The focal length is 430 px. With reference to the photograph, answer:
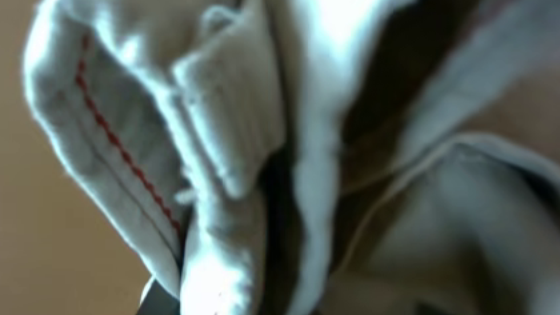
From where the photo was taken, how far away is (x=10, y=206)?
29.8 centimetres

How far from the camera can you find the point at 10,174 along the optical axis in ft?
0.909

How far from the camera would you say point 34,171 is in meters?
0.280

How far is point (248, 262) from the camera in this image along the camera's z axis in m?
0.077

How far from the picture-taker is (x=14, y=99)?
0.245 meters

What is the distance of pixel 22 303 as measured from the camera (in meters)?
0.392
